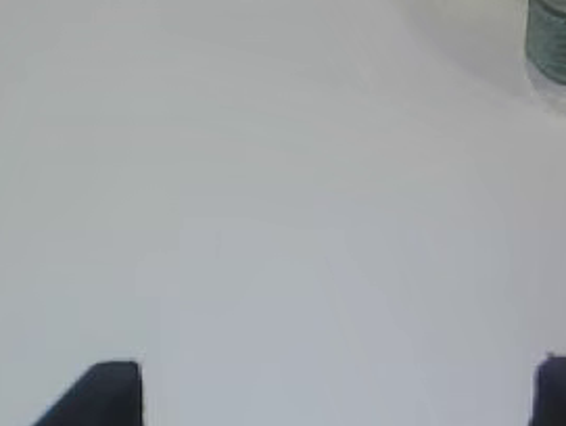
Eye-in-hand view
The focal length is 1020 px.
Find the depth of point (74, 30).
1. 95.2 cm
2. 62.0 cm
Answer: 2.
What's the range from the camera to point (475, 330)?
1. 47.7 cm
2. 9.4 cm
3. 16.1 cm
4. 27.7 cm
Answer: 1.
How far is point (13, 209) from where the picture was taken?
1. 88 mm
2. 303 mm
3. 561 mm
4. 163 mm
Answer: 3.
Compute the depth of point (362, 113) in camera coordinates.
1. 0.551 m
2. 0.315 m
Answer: 1.
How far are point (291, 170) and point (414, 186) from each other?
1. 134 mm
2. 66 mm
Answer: 2.
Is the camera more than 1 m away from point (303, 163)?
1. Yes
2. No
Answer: 2.
